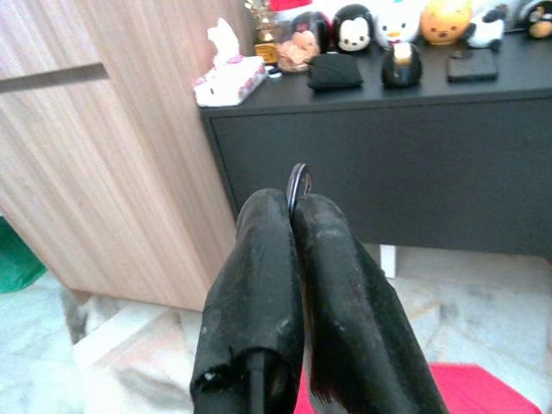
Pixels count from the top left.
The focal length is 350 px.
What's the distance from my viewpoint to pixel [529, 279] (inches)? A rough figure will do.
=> 35 in or so.
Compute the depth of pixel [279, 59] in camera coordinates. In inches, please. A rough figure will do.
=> I'd say 33 in.
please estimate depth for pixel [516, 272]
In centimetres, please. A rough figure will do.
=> Roughly 92 cm.
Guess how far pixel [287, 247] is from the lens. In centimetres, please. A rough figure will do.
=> Its depth is about 7 cm.
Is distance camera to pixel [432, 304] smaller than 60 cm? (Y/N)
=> N.
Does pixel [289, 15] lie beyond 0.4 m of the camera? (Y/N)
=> Y.
